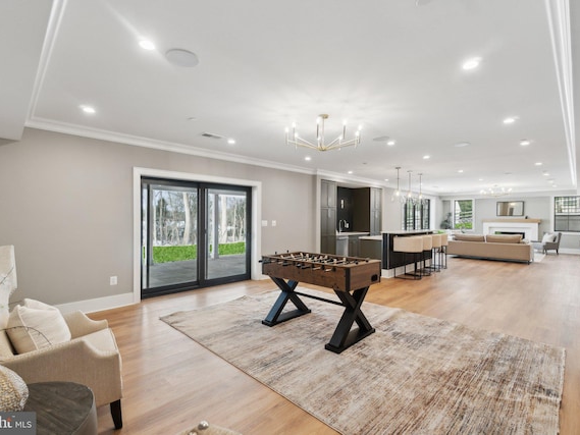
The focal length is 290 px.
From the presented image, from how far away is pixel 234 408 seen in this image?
83.9 inches

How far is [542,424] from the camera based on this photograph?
193 cm

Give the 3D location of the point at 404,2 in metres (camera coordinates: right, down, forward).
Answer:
(0.66, -1.24, 1.69)

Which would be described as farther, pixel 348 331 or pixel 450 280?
pixel 450 280

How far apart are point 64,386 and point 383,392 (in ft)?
6.81

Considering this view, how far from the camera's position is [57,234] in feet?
12.9

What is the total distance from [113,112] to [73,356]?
2.79 m

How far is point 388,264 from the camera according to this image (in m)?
6.62

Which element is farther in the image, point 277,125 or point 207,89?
point 277,125

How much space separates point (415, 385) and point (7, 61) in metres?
3.66

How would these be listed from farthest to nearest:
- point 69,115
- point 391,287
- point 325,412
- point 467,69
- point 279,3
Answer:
point 391,287
point 69,115
point 467,69
point 325,412
point 279,3

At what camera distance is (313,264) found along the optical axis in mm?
3225

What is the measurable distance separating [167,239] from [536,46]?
17.3 feet

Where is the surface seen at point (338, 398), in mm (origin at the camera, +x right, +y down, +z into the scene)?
(368, 1365, 2208)

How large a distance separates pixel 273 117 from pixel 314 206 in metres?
4.06

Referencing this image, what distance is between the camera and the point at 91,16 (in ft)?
5.97

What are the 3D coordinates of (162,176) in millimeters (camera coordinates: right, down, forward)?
(-2128, -679, 4926)

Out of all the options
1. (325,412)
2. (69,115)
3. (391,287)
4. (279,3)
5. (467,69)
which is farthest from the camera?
(391,287)

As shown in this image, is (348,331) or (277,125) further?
(277,125)

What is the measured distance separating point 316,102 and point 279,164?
3.50 meters

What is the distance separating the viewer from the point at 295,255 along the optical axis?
4117 millimetres

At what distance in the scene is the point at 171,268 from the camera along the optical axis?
534 centimetres

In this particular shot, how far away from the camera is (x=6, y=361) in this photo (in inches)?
63.9
